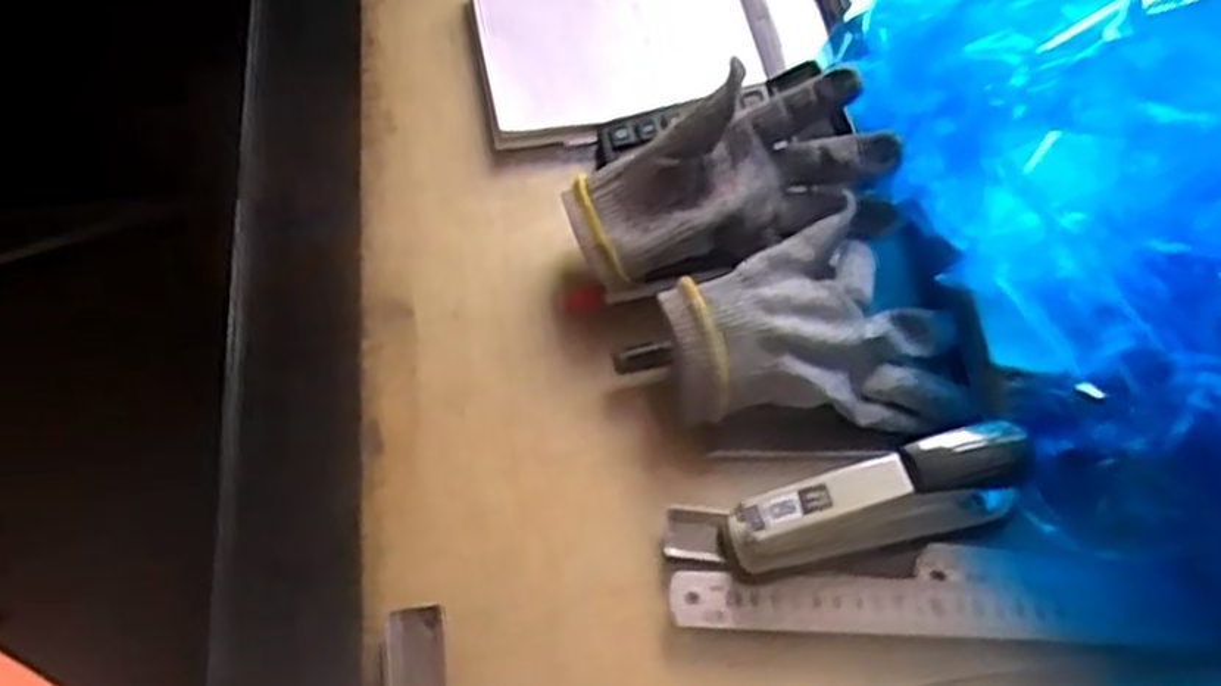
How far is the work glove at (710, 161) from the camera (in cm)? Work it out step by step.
Edges: (582, 255), (862, 84)
Real span ≈ 17.9 cm
Apparent span = √((862 - 582)² + (255 - 84)²) = 328 px
Focal length ≈ 1110 px
Depth = focal length × real span / apparent span = 1110 × 17.9 / 328 = 60.6 cm
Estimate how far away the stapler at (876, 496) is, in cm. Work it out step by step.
Edges: (719, 532), (1030, 460)
Real span ≈ 15.7 cm
Apparent span = √((1030 - 719)² + (532 - 460)²) = 319 px
Depth = focal length × real span / apparent span = 1110 × 15.7 / 319 = 54.6 cm
